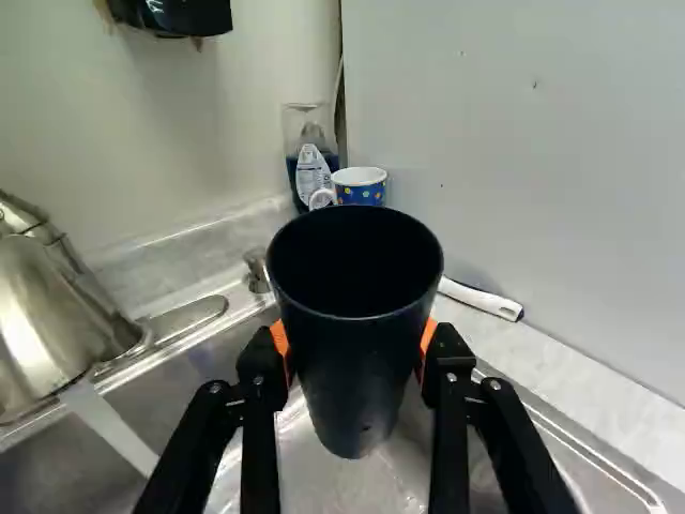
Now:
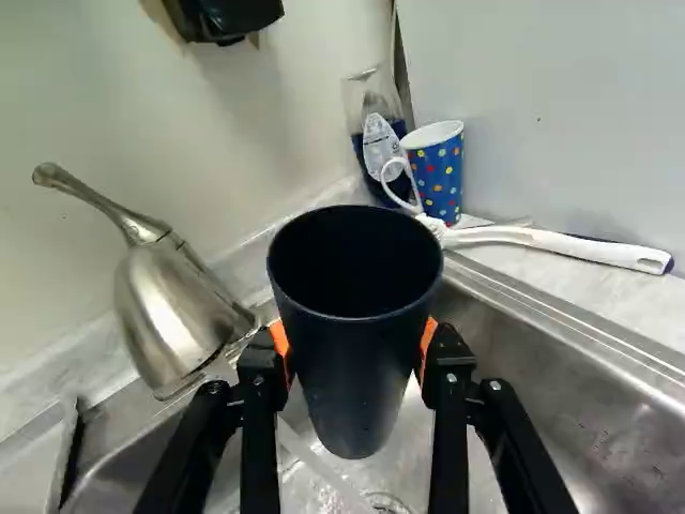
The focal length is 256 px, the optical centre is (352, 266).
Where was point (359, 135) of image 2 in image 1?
[293, 160]
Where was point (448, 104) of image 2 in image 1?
[376, 154]
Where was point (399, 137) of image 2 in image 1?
[331, 171]
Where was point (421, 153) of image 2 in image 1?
[347, 190]
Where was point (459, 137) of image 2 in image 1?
[382, 184]
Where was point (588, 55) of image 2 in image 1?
[478, 145]
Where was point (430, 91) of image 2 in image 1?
[362, 139]
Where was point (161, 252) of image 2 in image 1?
[27, 247]
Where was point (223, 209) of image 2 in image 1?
[123, 203]
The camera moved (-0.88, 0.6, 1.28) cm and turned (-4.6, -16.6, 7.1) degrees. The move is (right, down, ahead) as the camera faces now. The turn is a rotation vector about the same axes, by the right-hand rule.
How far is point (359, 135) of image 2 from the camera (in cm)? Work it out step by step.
Match in image 1: (293, 160)
Lens distortion: small
Corrected for the turn = (293, 160) rotated by (4.6, 16.6, -7.1) degrees = (353, 142)
Parallax in y = 142 - 135 = 7 px, too small to triangulate
Depth by eye ≈ 40.6 cm
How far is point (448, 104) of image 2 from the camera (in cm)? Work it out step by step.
Match in image 1: (376, 154)
Lens distortion: small
Corrected for the turn = (376, 154) rotated by (4.6, 16.6, -7.1) degrees = (440, 113)
Parallax in y = 113 - 104 = 9 px, too small to triangulate
Depth by eye ≈ 36.3 cm
